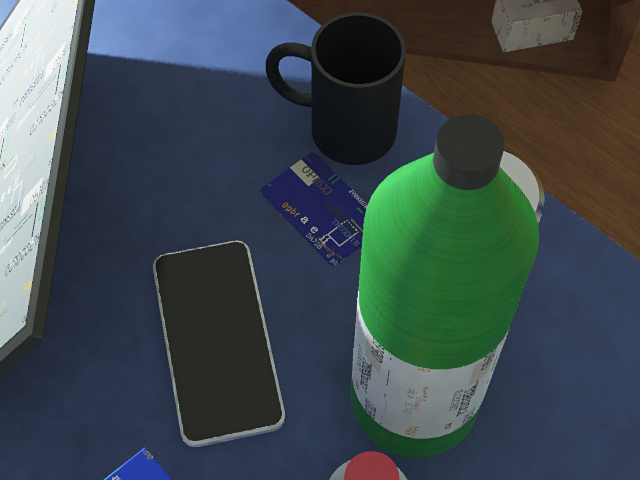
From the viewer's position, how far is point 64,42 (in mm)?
702

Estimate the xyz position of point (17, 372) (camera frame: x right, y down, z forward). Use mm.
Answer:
(-209, 91, 775)

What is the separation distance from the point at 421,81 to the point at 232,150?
3.366ft

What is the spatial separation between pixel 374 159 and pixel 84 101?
9.19 inches

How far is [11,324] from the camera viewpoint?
619 millimetres

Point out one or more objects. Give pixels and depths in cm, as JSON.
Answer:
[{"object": "mug", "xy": [341, 106], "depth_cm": 79.4}, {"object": "bottle", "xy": [438, 289], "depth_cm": 53.8}]

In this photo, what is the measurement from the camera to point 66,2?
2.388ft

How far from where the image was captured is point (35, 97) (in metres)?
0.724

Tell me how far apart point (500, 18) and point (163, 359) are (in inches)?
47.59

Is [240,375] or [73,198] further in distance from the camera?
[73,198]

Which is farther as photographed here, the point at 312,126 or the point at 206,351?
the point at 312,126

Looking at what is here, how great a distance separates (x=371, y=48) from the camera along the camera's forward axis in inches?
32.68

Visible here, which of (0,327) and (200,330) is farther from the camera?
(200,330)

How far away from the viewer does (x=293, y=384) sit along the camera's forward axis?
0.771 meters

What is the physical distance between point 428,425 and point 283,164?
25.7cm

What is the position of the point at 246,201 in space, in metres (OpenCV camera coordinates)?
(-0.055, -0.029, 0.841)

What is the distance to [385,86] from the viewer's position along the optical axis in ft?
2.555

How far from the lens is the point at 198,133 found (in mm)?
870
